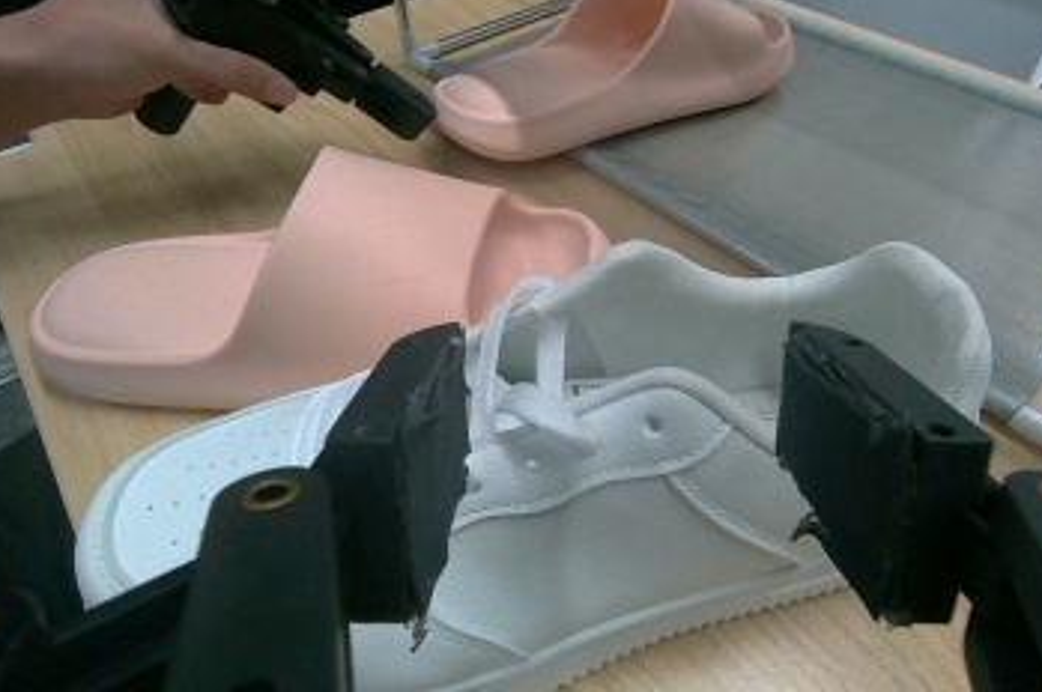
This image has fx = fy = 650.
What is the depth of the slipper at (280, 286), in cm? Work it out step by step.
Actual span ≈ 21.4 cm
Edge pixels: (53, 382), (504, 192)
Span in the image = sqrt((504 - 53)^2 + (382 - 192)^2) = 489 px
Depth = focal length * actual span / span in the image = 650 * 21.4 / 489 = 28.4 cm
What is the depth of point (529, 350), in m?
0.187
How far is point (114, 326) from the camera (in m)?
0.276
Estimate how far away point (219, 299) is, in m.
0.281
